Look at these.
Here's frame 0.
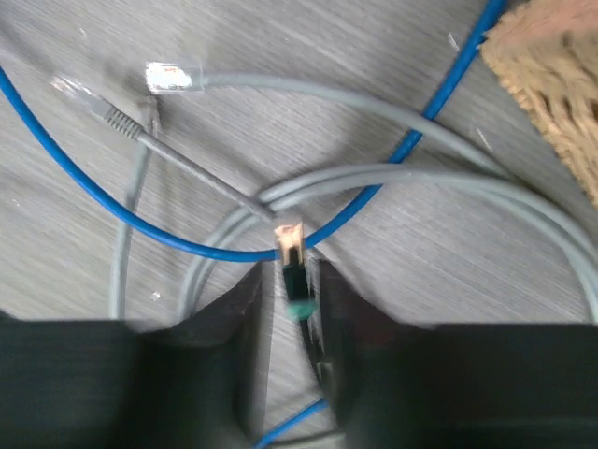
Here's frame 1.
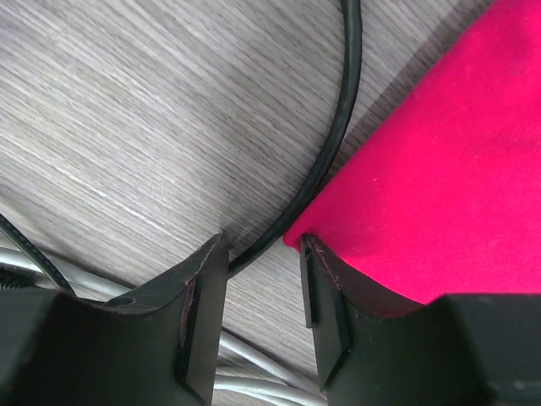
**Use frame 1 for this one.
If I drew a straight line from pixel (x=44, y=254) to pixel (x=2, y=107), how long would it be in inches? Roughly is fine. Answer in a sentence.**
Between pixel (x=44, y=254) and pixel (x=2, y=107), the distance is 3 inches.

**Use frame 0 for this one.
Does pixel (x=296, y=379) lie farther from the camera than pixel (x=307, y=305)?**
Yes.

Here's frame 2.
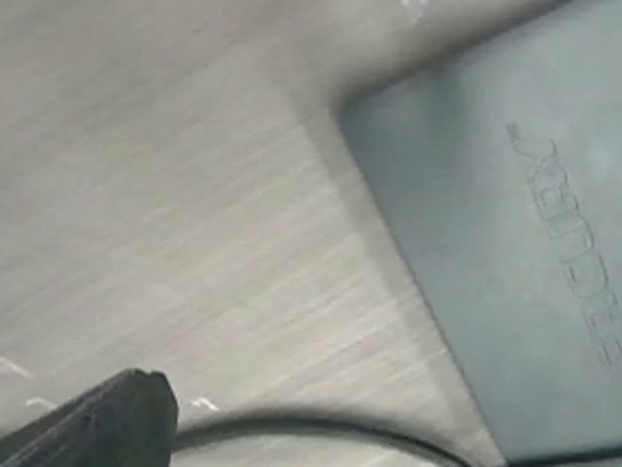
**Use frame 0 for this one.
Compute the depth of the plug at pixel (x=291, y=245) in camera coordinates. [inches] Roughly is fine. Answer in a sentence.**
The camera is separated from the plug at pixel (x=291, y=245) by 6 inches.

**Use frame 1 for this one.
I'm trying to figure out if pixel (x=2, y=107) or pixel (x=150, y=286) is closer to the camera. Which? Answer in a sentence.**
Pixel (x=2, y=107) and pixel (x=150, y=286) differ in depth, and the closer of them is pixel (x=150, y=286).

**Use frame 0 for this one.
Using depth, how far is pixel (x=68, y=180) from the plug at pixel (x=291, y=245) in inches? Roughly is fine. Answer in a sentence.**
The segment joining pixel (x=68, y=180) and the plug at pixel (x=291, y=245) has a length of 7 inches.

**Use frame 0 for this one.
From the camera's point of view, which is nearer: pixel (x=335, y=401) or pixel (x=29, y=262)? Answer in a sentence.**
Weighing pixel (x=335, y=401) against pixel (x=29, y=262) for camera distance, the nearer is pixel (x=335, y=401).

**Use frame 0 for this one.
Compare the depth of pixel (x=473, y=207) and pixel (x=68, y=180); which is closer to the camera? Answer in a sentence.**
From the camera's viewpoint, the closer of pixel (x=473, y=207) and pixel (x=68, y=180) is pixel (x=473, y=207).

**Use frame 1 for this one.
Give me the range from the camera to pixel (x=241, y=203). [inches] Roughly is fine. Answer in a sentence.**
In camera coordinates, pixel (x=241, y=203) has a depth of 6 inches.

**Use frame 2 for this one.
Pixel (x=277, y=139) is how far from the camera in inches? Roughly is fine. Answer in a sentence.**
In camera coordinates, pixel (x=277, y=139) has a depth of 11 inches.

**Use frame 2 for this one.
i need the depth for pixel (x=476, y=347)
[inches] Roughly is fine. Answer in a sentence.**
The camera's distance to pixel (x=476, y=347) comes out to 11 inches.

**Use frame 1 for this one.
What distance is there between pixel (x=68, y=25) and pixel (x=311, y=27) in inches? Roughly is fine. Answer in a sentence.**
The 3D distance between pixel (x=68, y=25) and pixel (x=311, y=27) comes to 3 inches.

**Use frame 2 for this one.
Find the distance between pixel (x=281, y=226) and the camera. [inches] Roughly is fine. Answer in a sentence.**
The distance from the camera to pixel (x=281, y=226) is 11 inches.

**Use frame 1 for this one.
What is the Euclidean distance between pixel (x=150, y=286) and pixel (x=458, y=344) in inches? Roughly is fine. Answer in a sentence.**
The distance separating pixel (x=150, y=286) and pixel (x=458, y=344) is roughly 3 inches.

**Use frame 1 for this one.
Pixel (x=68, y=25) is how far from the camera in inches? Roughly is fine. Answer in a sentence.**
The photo places pixel (x=68, y=25) at a depth of 4 inches.

